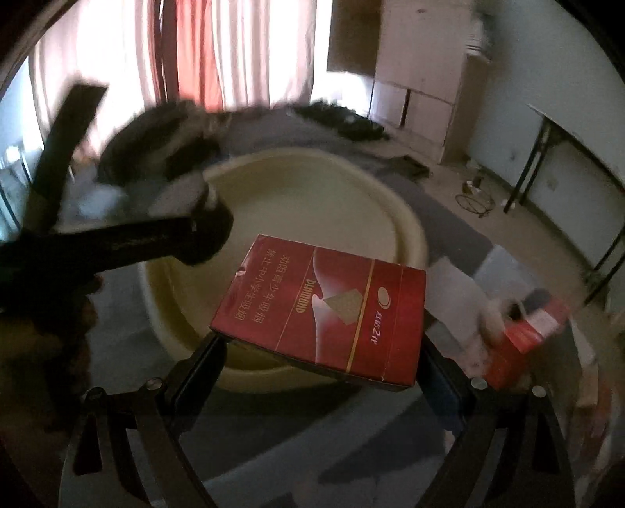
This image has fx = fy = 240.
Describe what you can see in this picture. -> A red box is held between black gripper jaws above a cluttered surface with a cream basin on it, in a room with curtained windows, a pale cabinet and a dark-legged table.
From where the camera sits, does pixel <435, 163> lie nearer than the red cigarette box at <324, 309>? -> no
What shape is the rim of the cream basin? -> The rim of the basin is round.
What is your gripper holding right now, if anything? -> My gripper is holding a small red box with gold markings.
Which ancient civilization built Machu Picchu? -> The Inca
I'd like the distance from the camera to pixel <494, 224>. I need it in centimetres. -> 114.9
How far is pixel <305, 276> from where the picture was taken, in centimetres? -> 10.6
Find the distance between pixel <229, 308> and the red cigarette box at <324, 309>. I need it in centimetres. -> 4.0
